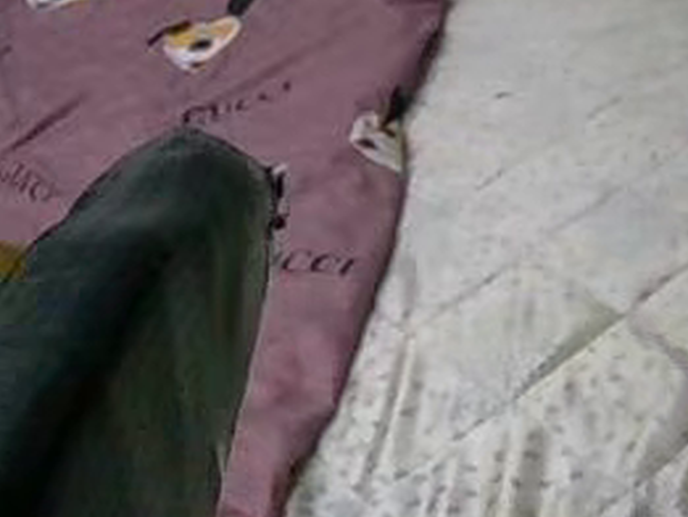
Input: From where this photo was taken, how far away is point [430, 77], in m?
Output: 0.928 m or so.
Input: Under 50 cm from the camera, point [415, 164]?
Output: no
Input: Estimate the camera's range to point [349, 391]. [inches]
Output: Estimated at 25.9 in.
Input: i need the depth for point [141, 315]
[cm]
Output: Roughly 7.3 cm.
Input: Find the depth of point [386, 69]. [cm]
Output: Approximately 90.4 cm.
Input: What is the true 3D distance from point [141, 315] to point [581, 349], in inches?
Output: I get 22.4 in.
